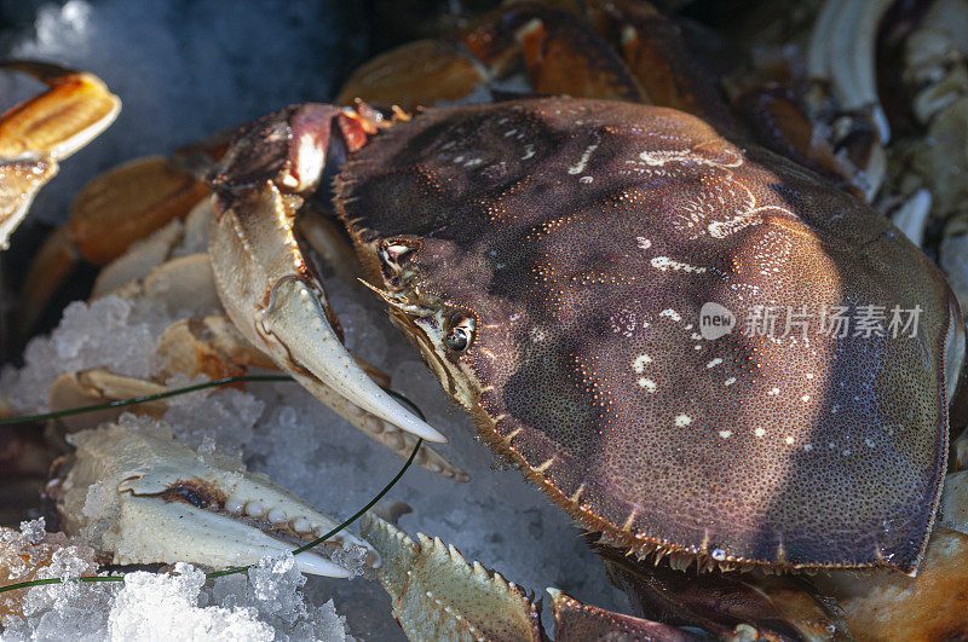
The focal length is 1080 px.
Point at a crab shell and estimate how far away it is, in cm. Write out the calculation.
Position in the image: (631, 345)
Edge pixels: (359, 151), (940, 485)
Span in pixels = sqrt((940 - 359)**2 + (485 - 151)**2) = 670 px
Actual span ~ 15.5 cm
Distance = focal length * actual span / span in pixels = 1080 * 15.5 / 670 = 25.0 cm
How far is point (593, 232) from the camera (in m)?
0.26
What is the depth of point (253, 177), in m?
0.29
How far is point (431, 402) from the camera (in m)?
0.30
